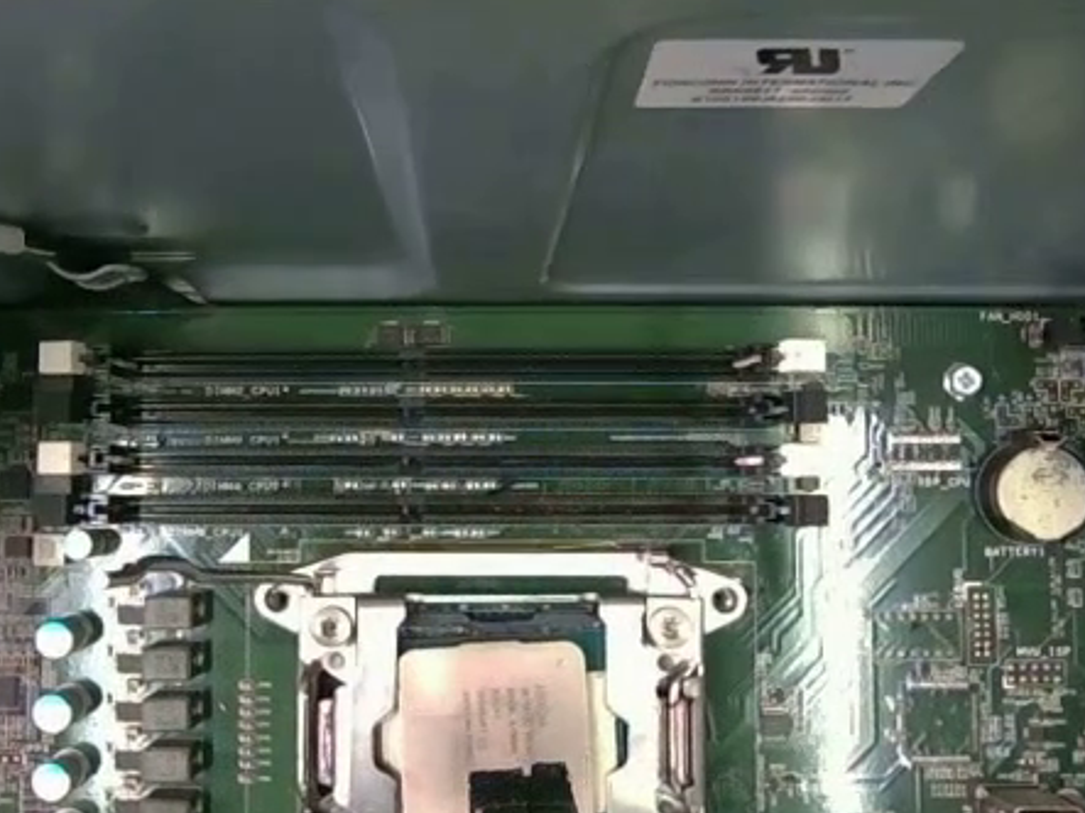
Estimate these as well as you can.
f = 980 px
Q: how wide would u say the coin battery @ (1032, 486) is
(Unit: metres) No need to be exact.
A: Around 0.02 m across.
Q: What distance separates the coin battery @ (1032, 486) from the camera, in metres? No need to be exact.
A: I'd estimate 0.20 m.
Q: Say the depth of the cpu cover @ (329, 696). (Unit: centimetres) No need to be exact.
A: Maybe 20 cm.
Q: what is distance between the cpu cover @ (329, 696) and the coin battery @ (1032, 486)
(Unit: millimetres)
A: Estimated: 152 mm.
